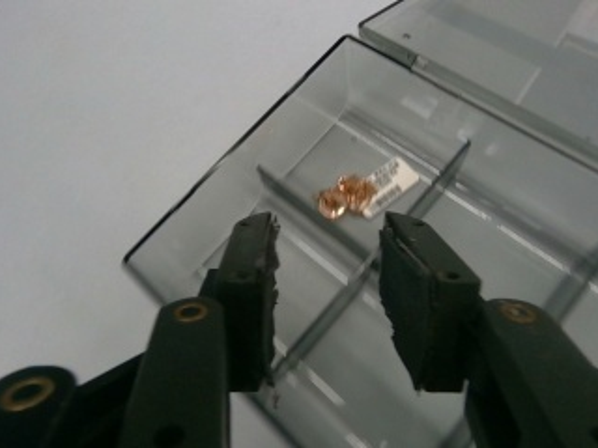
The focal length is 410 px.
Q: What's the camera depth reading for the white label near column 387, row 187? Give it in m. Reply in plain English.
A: Maybe 0.178m.
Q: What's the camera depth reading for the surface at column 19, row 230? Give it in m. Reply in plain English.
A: Maybe 0.207m.
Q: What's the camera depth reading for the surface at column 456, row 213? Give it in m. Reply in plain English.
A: Maybe 0.170m.
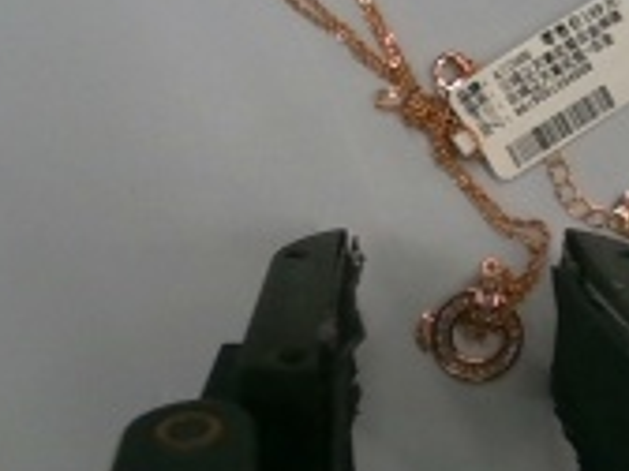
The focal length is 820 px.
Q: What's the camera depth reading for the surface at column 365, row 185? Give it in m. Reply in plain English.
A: Maybe 0.116m.
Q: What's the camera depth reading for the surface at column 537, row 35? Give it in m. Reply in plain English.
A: Maybe 0.114m.
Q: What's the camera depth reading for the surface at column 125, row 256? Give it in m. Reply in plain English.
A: Maybe 0.118m.
